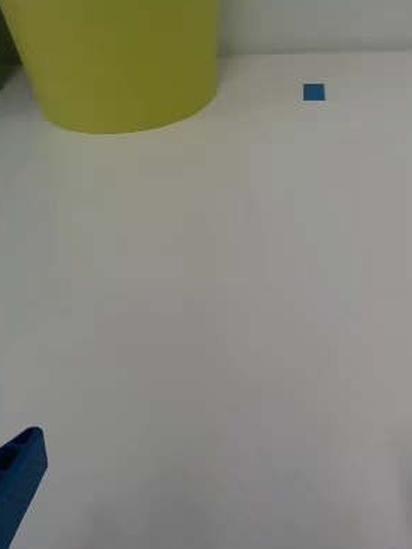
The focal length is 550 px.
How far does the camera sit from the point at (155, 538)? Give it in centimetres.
The point at (155, 538) sits about 19.1 cm away.
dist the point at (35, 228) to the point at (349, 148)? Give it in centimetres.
About 22.7 cm apart.
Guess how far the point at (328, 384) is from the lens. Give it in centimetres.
The depth is 23.6 cm.
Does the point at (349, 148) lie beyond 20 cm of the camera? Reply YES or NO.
YES
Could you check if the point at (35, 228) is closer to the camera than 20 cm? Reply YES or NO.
NO
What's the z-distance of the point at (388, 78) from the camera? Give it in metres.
Estimated at 0.501 m.
